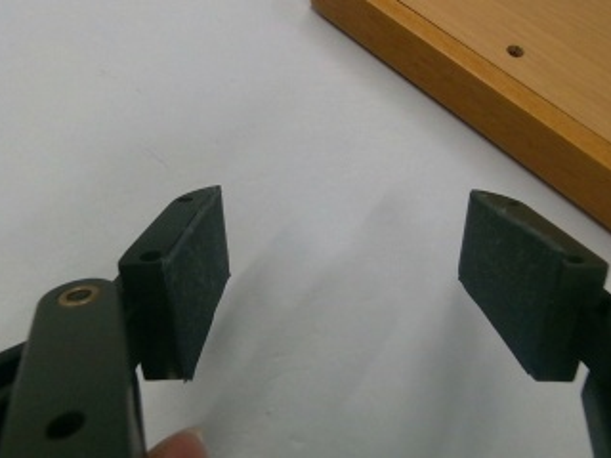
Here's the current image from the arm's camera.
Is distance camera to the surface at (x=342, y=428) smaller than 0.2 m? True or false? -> True
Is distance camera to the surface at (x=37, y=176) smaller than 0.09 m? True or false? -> False
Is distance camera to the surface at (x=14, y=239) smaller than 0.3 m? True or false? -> True
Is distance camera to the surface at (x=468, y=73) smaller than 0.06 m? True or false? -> False
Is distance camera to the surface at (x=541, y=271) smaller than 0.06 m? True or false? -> False
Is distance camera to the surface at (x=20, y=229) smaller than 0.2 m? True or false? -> True
